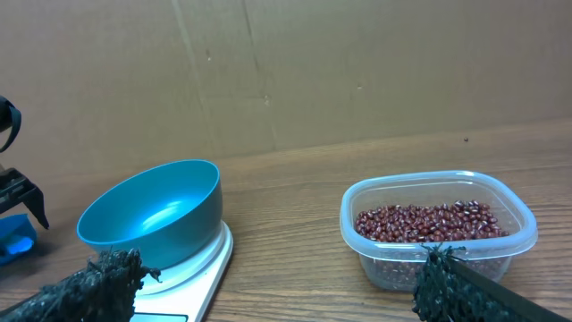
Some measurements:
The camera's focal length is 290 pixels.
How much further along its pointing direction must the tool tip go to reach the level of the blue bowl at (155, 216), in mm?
266 millimeters.
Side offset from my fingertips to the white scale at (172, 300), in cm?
11.7 centimeters to the left.
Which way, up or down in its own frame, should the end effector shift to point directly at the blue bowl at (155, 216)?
Down.
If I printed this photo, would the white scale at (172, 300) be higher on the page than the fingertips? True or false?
False.
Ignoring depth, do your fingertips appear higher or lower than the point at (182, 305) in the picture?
Higher.
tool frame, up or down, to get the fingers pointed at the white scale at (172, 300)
Down.
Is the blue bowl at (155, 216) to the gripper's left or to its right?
Left.
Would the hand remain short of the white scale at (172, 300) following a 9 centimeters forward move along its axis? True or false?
True.
